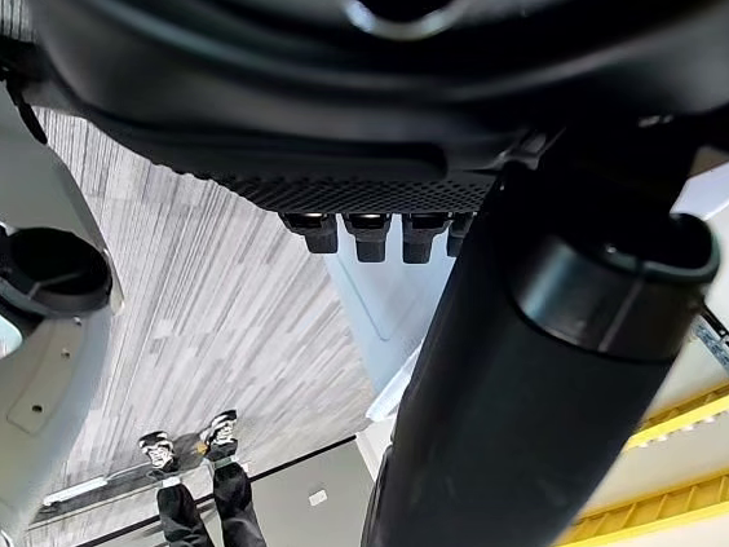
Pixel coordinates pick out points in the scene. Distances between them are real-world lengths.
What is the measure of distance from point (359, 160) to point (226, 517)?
6.318 feet

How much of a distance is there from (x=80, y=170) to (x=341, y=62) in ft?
2.39

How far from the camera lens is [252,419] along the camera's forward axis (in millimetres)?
1875

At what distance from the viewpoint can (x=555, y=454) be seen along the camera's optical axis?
0.06 meters

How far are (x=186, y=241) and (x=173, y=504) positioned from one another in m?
1.25

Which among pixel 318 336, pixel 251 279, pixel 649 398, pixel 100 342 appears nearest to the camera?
pixel 649 398

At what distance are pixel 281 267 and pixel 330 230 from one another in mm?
884

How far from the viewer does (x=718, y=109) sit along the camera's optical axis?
4.8cm

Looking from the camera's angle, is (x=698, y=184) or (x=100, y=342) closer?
(x=100, y=342)

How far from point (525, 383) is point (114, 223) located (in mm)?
822

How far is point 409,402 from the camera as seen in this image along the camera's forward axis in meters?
0.08

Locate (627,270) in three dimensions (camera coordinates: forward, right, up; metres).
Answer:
(0.046, 0.033, 0.000)

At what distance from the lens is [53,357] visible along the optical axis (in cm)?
30.4

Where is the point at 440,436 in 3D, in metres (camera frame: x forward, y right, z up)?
(0.069, 0.014, -0.030)

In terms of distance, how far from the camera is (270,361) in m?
1.44

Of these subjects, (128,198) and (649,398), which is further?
(128,198)

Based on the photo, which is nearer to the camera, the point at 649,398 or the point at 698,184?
the point at 649,398

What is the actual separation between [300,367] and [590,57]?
1635 millimetres

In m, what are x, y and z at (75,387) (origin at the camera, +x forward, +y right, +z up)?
(0.304, -0.212, -0.084)

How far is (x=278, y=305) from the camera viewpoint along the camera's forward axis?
45.42 inches

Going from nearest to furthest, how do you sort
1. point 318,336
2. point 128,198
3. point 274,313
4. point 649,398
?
point 649,398, point 128,198, point 274,313, point 318,336

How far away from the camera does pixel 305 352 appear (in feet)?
4.91

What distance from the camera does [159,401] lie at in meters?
1.34
